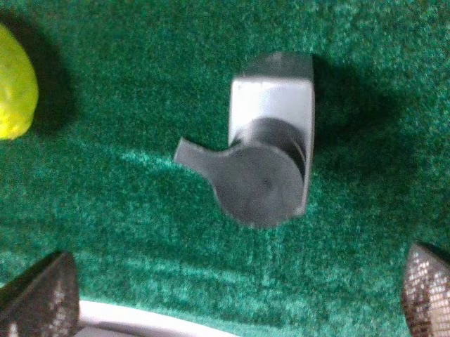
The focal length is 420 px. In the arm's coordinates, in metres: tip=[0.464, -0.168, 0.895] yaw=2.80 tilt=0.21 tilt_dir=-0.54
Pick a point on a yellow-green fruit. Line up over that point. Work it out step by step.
Yellow-green fruit: at (17, 76)
Spot straight below the gripper: (255, 224)
Offset right in the image ~ -0.164 m
Offset up in the image ~ 0.034 m
Image right, in the arm's axes = (cos(yaw), sin(yaw)) = (cos(2.80), sin(2.80)) = (-0.942, 0.335)
Image up, in the arm's axes = (-sin(yaw), cos(yaw)) = (-0.335, -0.942)
Move = offset right * image right + offset up * image up = -0.164 * (-0.942, 0.335) + 0.034 * (-0.335, -0.942) = (0.143, -0.087) m
Goal = tip + move = (0.464, -0.168) + (0.143, -0.087) = (0.607, -0.255) m
Distance to move = sqrt(0.143**2 + (-0.087)**2) = 0.167 m
Lined up to begin with (within 0.02 m)? 0.167 >= 0.02, so no
